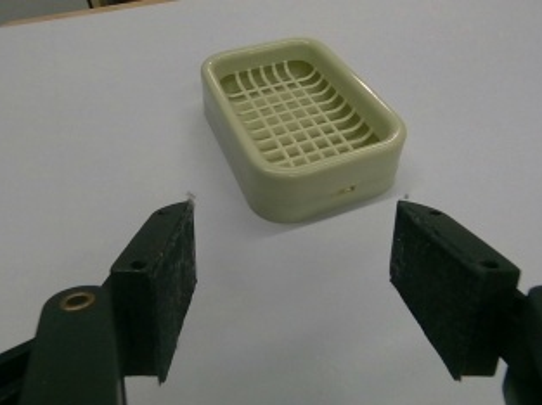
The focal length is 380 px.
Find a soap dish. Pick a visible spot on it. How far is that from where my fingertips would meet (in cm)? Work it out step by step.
Where the fingertips would meet: at (286, 232), depth: about 11.4 cm
Soap dish: at (303, 130), depth: about 21.4 cm
Ahead = object depth - fingertip depth = 21.4 - 11.4 = 10.0 cm
Right of the fingertips: about 1.8 cm
Down from the fingertips: about -5.1 cm
Total distance = sqrt(ahead^2 + right^2 + down^2) = sqrt(10.0^2 + 1.8^2 + (-5.1)^2) = 11.4 cm
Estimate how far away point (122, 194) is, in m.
0.210
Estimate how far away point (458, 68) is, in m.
0.284
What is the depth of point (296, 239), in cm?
18.8
